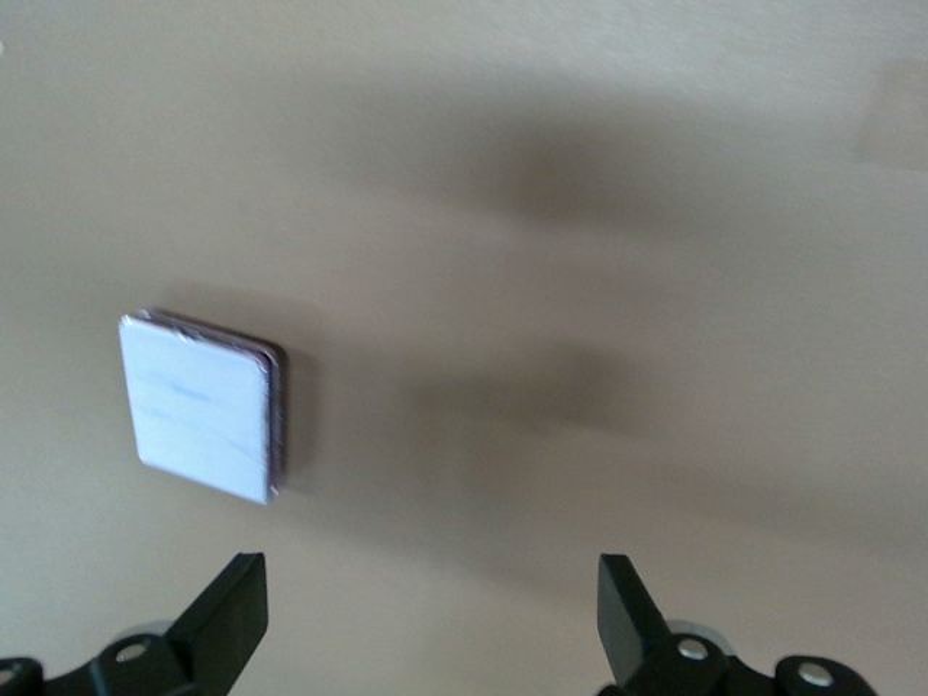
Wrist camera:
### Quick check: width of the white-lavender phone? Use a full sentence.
The width of the white-lavender phone is 7.8 centimeters.

